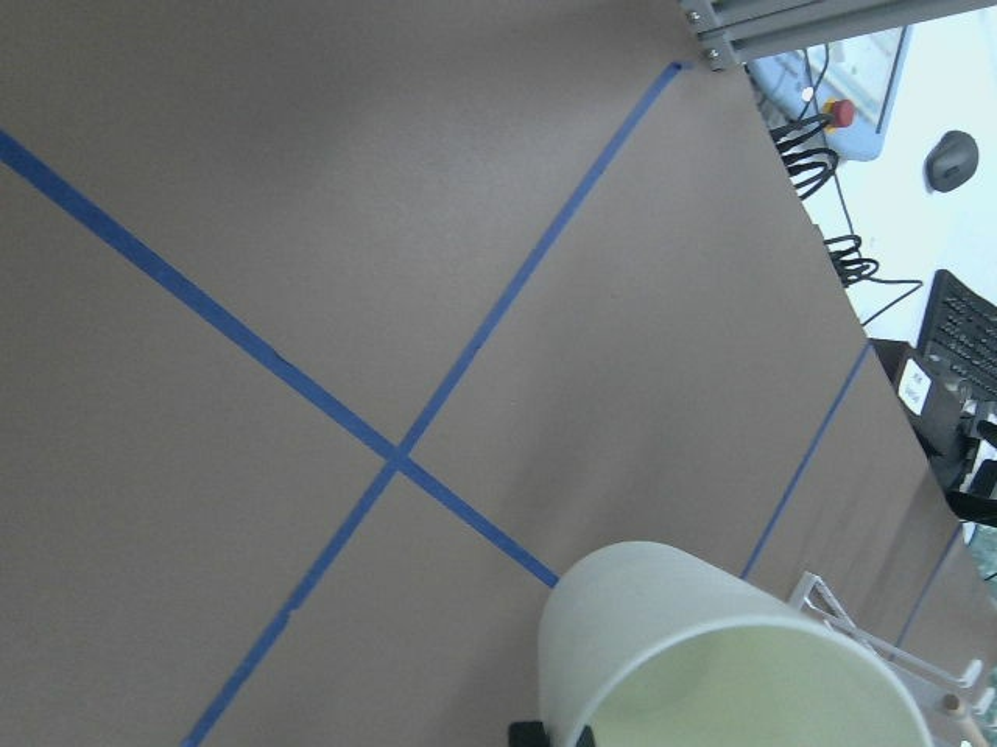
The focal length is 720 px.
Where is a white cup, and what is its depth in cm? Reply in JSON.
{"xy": [614, 673], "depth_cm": 17.0}
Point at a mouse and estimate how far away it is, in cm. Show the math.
Pixel: (951, 164)
Edges: (932, 187), (971, 139)
Size in the image = sqrt((971 - 932)^2 + (187 - 139)^2) = 62 px
Real size ≈ 8.9 cm
Depth = focal length * real size / size in the image = 720 * 8.9 / 62 = 103.4 cm
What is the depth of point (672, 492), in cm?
59.7
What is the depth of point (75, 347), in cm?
32.2
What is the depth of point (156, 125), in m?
0.329
